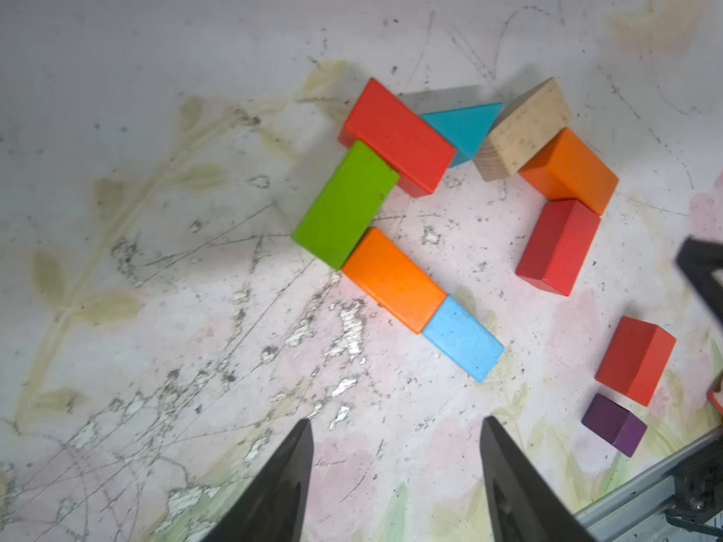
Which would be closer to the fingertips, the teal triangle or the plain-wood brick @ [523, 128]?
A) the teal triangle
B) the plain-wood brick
A
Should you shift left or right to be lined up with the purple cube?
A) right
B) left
A
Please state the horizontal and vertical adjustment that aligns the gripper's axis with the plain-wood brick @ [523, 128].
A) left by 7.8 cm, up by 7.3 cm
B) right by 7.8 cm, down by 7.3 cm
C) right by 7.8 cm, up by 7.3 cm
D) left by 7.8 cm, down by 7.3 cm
C
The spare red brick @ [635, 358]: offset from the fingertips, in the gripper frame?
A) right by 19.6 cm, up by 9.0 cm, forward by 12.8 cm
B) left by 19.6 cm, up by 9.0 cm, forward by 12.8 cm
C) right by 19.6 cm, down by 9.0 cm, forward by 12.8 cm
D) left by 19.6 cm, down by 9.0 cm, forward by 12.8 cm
C
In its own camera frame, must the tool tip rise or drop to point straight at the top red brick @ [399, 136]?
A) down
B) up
B
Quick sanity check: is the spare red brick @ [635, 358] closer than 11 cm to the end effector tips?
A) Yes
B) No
B
